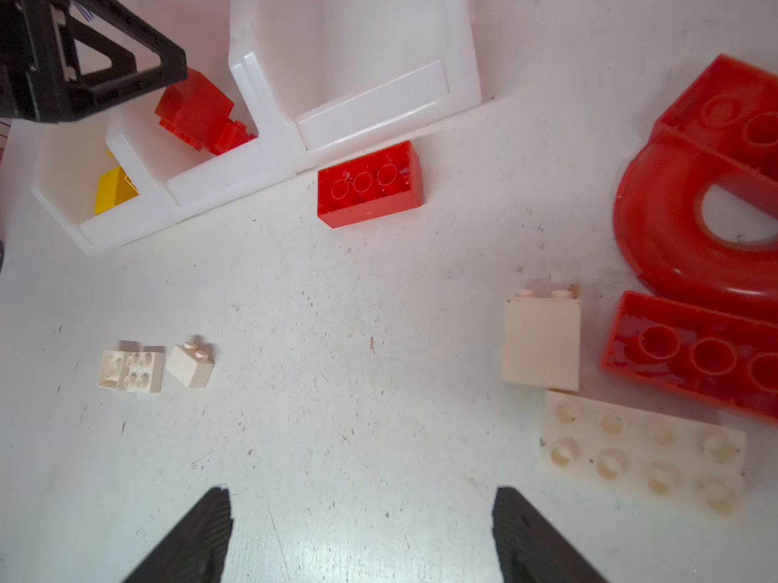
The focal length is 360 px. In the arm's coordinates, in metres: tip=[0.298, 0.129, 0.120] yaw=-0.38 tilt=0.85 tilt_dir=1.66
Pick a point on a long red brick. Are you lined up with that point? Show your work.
Long red brick: pixel (728, 361)
Spot straight below the gripper: (447, 457)
Offset right in the picture ≈ 0.111 m
Offset up in the picture ≈ 0.039 m
Picture right, in the arm's axes = (cos(yaw), sin(yaw)) = (cos(-0.38), sin(-0.38)) = (0.929, -0.371)
Picture up, in the arm's axes = (-sin(yaw), cos(yaw)) = (0.371, 0.929)
Move = offset right * picture right + offset up * picture up = 0.111 * (0.929, -0.371) + 0.039 * (0.371, 0.929) = (0.118, -0.005) m
New position = tip + move = (0.298, 0.129) + (0.118, -0.005) = (0.416, 0.124) m
Length of the move = sqrt(0.118^2 + (-0.005)^2) = 0.118 m
Lined up (within 0.02 m)? 0.118 >= 0.02, so no
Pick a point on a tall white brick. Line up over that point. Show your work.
Tall white brick: pixel (543, 340)
Spot straight below the gripper: (447, 457)
Offset right in the picture ≈ 0.052 m
Offset up in the picture ≈ 0.052 m
Picture right, in the arm's axes = (cos(yaw), sin(yaw)) = (cos(-0.38), sin(-0.38)) = (0.929, -0.371)
Picture up, in the arm's axes = (-sin(yaw), cos(yaw)) = (0.371, 0.929)
Move = offset right * picture right + offset up * picture up = 0.052 * (0.929, -0.371) + 0.052 * (0.371, 0.929) = (0.068, 0.029) m
New position = tip + move = (0.298, 0.129) + (0.068, 0.029) = (0.366, 0.158) m
Length of the move = sqrt(0.068^2 + 0.029^2) = 0.074 m
Lined up before the move (within 0.02 m)? 0.074 >= 0.02, so no
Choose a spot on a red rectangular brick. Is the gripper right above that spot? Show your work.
Red rectangular brick: pixel (369, 182)
Spot straight below the gripper: (447, 457)
Offset right in the picture ≈ -0.030 m
Offset up in the picture ≈ 0.148 m
Picture right, in the arm's axes = (cos(yaw), sin(yaw)) = (cos(-0.38), sin(-0.38)) = (0.929, -0.371)
Picture up, in the arm's axes = (-sin(yaw), cos(yaw)) = (0.371, 0.929)
Move = offset right * picture right + offset up * picture up = -0.030 * (0.929, -0.371) + 0.148 * (0.371, 0.929) = (0.027, 0.149) m
New position = tip + move = (0.298, 0.129) + (0.027, 0.149) = (0.325, 0.278) m
Length of the move = sqrt(0.027^2 + 0.149^2) = 0.151 m
Lined up (within 0.02 m)? 0.151 >= 0.02, so no
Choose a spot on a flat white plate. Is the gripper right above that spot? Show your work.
Flat white plate: pixel (640, 455)
Spot straight below the gripper: (447, 457)
Offset right in the picture ≈ 0.080 m
Offset up in the picture ≈ 0.007 m
Picture right, in the arm's axes = (cos(yaw), sin(yaw)) = (cos(-0.38), sin(-0.38)) = (0.929, -0.371)
Picture up, in the arm's axes = (-sin(yaw), cos(yaw)) = (0.371, 0.929)
Move = offset right * picture right + offset up * picture up = 0.080 * (0.929, -0.371) + 0.007 * (0.371, 0.929) = (0.077, -0.023) m
New position = tip + move = (0.298, 0.129) + (0.077, -0.023) = (0.375, 0.106) m
Length of the move = sqrt(0.077^2 + (-0.023)^2) = 0.080 m
Lined up (within 0.02 m)? 0.080 >= 0.02, so no
